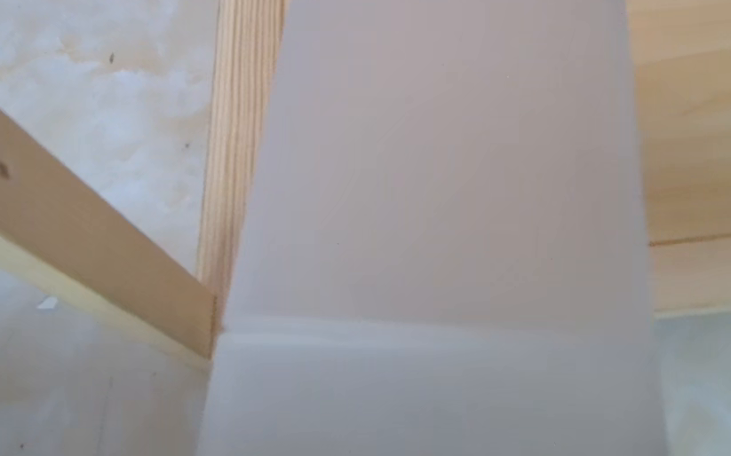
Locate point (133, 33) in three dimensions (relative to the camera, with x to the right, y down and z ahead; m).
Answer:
(-0.101, -0.082, 0.270)

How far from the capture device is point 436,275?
0.330ft

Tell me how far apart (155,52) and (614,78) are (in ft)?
0.696

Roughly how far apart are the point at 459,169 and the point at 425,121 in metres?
0.012

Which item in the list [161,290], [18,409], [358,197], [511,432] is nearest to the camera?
[511,432]

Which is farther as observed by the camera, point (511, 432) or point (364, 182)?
point (364, 182)

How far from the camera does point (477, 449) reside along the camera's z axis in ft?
0.289

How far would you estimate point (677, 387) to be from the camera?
185 millimetres

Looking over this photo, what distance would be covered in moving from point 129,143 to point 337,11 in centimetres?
15.1

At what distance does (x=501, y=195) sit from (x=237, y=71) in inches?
6.43

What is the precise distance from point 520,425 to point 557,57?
0.065m

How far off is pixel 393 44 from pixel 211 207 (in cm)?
12.6

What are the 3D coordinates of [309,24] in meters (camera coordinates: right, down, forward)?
(-0.011, -0.041, 0.126)

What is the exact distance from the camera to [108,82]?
0.261 metres

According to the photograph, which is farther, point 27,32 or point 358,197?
point 27,32

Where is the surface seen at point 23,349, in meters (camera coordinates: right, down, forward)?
(-0.117, 0.039, 0.221)

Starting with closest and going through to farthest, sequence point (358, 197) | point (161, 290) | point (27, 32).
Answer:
point (358, 197) → point (161, 290) → point (27, 32)

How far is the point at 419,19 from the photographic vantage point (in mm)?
122

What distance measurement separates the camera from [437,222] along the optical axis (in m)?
0.104

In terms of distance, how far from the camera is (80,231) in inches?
4.84

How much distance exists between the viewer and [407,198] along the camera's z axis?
4.22 inches

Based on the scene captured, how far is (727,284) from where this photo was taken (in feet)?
0.564
